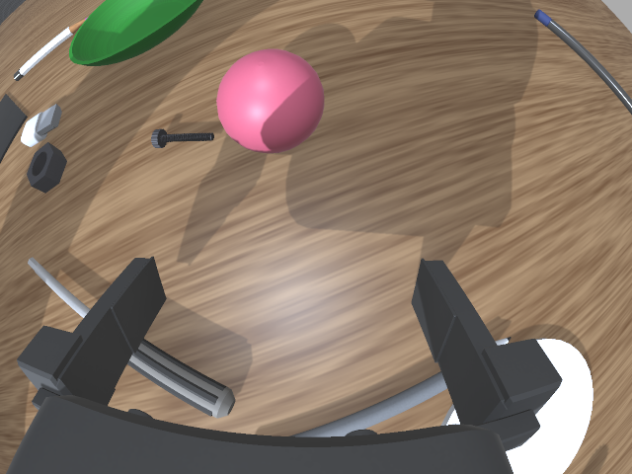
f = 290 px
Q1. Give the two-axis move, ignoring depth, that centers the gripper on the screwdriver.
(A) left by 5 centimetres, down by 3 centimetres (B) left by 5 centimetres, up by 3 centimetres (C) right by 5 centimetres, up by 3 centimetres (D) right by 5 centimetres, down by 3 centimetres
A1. A

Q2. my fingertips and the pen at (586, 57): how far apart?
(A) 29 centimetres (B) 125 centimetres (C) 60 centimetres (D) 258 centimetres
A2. A

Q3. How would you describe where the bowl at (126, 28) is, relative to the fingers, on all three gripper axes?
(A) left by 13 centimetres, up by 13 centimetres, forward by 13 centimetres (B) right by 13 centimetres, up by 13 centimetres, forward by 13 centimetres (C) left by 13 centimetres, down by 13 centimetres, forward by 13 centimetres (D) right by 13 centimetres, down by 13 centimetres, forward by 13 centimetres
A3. A

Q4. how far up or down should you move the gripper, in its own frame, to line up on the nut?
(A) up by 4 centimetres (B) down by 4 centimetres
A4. A

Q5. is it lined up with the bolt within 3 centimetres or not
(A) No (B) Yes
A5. A

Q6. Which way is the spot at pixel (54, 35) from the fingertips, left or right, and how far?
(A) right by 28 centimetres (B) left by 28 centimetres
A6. B

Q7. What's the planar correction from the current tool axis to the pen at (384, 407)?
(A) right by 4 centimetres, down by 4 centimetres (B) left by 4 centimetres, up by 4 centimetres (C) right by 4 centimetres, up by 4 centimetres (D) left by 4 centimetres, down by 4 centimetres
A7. A

